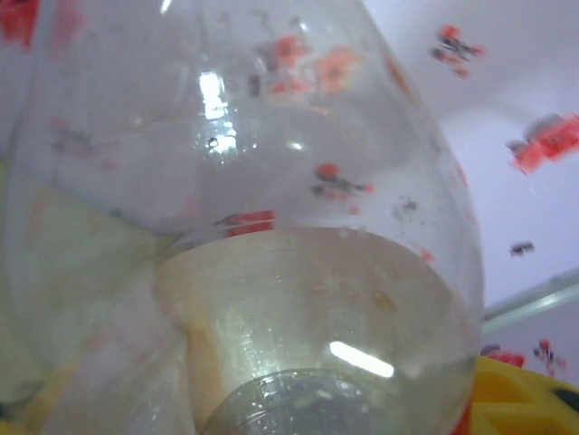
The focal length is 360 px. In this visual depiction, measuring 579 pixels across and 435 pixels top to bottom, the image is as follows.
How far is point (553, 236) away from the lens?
2.172 ft

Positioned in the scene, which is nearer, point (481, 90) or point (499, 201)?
point (481, 90)

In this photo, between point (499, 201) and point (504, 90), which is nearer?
point (504, 90)

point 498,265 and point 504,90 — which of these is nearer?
point 504,90

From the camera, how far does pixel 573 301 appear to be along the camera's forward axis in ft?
2.422

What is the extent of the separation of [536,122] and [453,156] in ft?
0.378

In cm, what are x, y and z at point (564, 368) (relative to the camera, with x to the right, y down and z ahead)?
(54.4, 29.9, 69.9)

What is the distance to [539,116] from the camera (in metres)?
0.494

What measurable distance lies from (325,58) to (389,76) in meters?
0.089

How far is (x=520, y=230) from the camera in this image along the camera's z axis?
0.650 meters

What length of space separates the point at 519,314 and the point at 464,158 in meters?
0.469

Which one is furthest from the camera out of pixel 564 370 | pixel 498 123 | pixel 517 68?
pixel 564 370

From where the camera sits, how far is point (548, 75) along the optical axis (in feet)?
1.498

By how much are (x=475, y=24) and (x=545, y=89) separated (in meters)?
0.144

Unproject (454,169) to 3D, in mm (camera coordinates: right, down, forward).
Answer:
(259, -75, 555)

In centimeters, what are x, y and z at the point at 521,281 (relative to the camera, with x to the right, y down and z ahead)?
(49.9, 13.8, 75.8)

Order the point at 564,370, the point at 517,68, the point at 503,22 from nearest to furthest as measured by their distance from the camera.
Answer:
the point at 503,22
the point at 517,68
the point at 564,370

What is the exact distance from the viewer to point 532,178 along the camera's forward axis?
0.570 meters

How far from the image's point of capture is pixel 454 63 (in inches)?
17.57

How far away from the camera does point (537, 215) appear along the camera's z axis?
626mm

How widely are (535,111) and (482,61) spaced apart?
118 mm

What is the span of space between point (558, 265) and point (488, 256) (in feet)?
0.522

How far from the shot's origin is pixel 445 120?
19.63 inches
